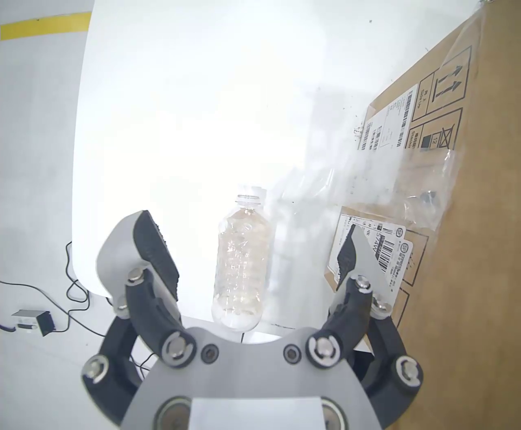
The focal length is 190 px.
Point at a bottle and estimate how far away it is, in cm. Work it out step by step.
Position in the image: (245, 236)
Edges: (217, 256), (267, 261)
Size in pixels = √((267 - 217)² + (261 - 256)²) = 50 px
Real size ≈ 6.9 cm
Depth = focal length × real size / size in pixels = 190 × 6.9 / 50 = 26.2 cm
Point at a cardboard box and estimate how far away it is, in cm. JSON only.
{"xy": [454, 167], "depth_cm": 10.5}
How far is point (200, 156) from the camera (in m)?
0.268
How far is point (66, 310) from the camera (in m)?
1.051
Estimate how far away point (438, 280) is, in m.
0.110
